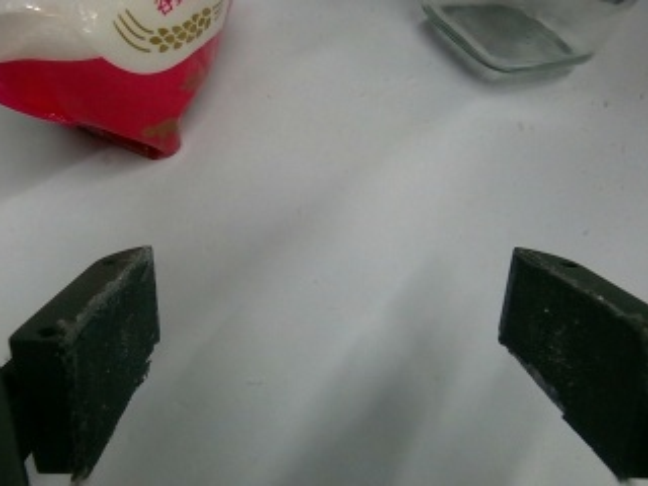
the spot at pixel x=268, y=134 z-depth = 6.5 inches
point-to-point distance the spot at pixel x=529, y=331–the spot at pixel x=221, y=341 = 3.0 inches
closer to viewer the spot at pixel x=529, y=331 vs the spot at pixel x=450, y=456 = the spot at pixel x=529, y=331
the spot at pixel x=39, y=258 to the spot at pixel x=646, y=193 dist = 8.8 inches
